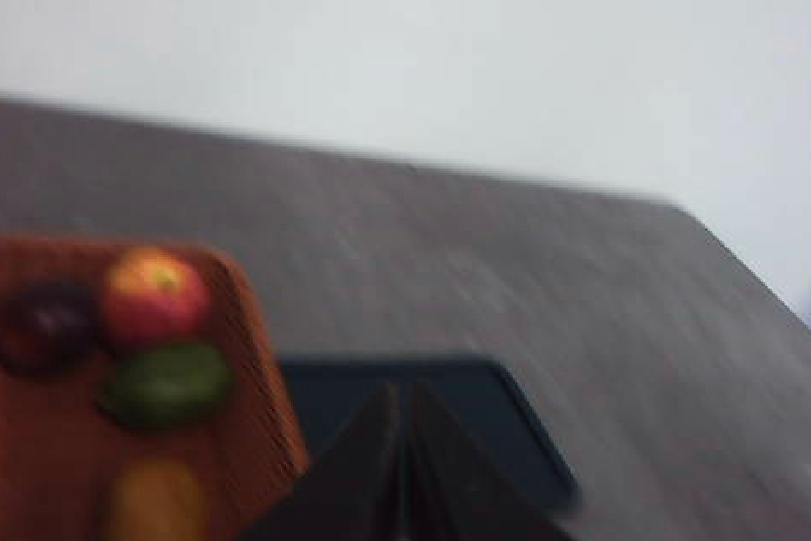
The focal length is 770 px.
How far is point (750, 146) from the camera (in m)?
1.270
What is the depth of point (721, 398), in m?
0.851
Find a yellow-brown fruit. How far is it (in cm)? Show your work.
Pixel: (154, 523)
Edges: (101, 523), (207, 523)
Span in pixels = 207 - 101 = 106 px
Real span ~ 5.7 cm
Distance from the camera = focal length * real span / span in pixels = 770 * 5.7 / 106 = 41.4 cm
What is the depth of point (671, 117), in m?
1.150
